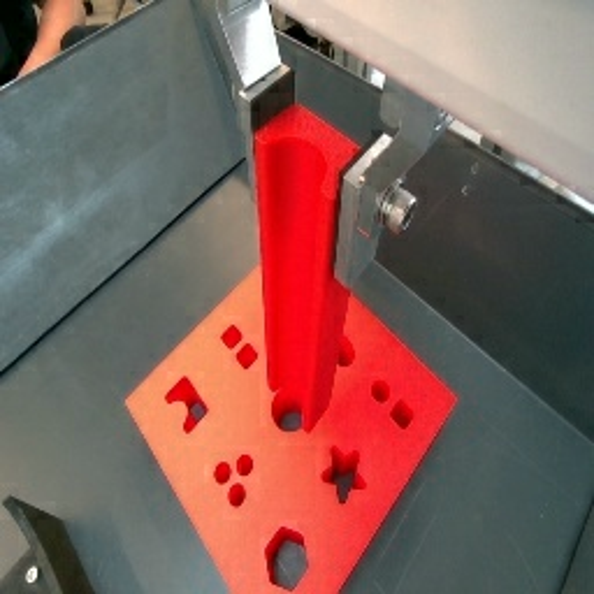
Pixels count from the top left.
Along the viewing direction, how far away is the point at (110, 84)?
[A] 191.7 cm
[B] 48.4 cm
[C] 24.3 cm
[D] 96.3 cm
B
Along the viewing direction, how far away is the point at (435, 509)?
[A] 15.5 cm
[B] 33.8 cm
B
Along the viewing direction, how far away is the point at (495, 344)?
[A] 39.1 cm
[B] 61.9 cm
A
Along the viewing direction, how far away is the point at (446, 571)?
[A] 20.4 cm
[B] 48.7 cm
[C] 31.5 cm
C
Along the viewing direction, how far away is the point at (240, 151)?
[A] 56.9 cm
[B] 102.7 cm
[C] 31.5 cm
A
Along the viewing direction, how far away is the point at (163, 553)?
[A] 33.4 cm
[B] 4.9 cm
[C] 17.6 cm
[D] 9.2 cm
A
